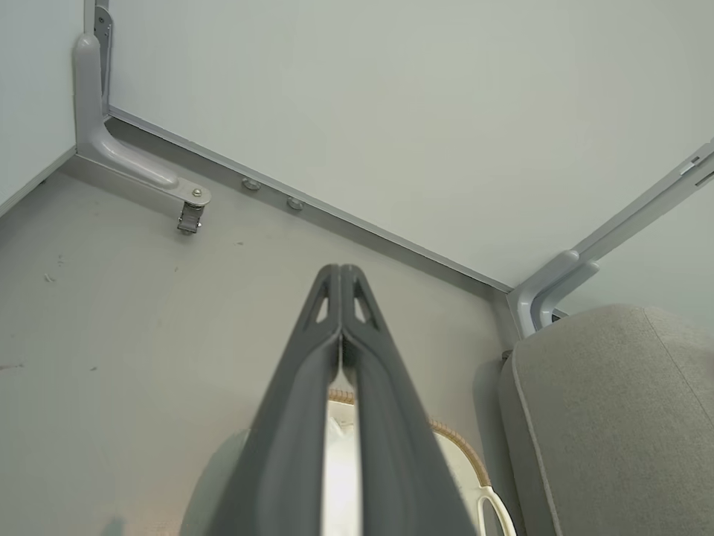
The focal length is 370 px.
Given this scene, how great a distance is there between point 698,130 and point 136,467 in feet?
3.124

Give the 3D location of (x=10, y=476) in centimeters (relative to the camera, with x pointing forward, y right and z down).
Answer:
(33.0, -34.9, 21.2)

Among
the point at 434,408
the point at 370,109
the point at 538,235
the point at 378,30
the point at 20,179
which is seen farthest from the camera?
the point at 538,235

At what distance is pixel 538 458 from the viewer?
0.548m

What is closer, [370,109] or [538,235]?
[370,109]

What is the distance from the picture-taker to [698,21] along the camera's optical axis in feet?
1.599

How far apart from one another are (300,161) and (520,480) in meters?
0.639

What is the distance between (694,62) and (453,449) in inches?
25.48

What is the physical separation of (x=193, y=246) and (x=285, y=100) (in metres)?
0.289

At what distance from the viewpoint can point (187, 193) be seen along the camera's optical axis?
57.2 centimetres

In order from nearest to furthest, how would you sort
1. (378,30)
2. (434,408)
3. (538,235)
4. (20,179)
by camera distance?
(20,179), (378,30), (434,408), (538,235)

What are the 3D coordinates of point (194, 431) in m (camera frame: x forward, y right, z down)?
(0.444, -0.203, 0.205)

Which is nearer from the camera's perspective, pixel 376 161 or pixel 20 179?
pixel 20 179

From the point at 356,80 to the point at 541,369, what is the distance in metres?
0.542

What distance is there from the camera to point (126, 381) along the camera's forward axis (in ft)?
1.429

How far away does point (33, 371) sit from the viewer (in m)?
0.390

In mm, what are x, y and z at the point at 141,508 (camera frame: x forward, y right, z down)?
(373, -231, 261)

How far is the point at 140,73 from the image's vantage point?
549mm

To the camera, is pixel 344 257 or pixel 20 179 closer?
pixel 20 179

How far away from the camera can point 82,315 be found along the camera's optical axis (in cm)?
45.2

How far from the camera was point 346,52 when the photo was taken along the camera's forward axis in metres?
0.526

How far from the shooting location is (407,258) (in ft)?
2.918

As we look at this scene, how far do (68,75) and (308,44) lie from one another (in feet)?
1.061
